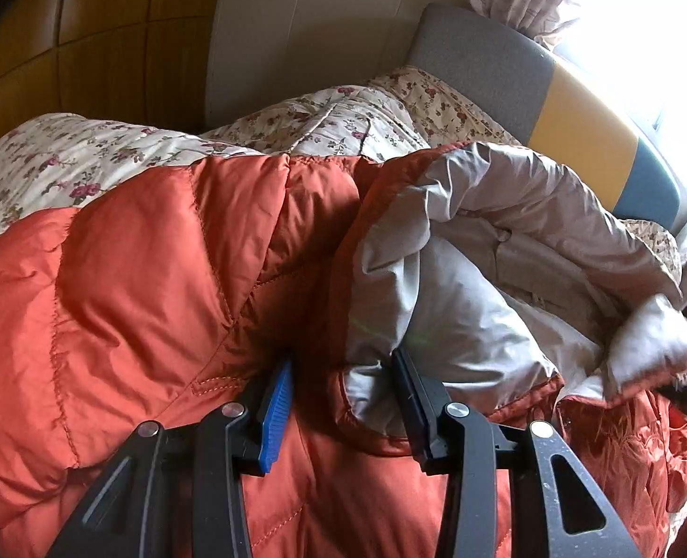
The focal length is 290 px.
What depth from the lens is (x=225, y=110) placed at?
47.14 inches

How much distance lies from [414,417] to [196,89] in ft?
5.131

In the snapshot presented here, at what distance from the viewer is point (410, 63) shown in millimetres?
589

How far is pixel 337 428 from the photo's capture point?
100mm

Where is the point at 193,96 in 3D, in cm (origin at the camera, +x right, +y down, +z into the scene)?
(-72.9, -89.7, 107.8)

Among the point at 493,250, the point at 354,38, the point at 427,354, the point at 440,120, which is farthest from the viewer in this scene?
the point at 354,38

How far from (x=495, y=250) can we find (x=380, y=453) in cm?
12.5

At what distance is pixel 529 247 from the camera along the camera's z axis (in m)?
0.150

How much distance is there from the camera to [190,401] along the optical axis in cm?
9.3

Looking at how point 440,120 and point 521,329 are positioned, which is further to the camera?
point 440,120

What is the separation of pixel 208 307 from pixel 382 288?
0.215 ft

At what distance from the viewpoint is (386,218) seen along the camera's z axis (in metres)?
0.102

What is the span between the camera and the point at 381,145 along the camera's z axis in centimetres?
37.0

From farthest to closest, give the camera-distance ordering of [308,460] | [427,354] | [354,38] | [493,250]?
1. [354,38]
2. [493,250]
3. [427,354]
4. [308,460]

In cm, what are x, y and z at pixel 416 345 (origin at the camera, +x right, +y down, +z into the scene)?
(2.9, 2.7, 11.2)

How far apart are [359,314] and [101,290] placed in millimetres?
101

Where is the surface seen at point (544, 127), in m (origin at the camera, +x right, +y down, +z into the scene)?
(0.541, -0.413, 0.566)

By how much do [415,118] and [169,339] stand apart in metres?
0.723

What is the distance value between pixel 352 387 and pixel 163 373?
0.233ft

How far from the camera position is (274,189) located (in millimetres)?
121

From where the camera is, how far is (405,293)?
10.3 centimetres

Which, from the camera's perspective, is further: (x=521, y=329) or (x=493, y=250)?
(x=493, y=250)

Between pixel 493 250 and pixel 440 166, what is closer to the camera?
pixel 440 166
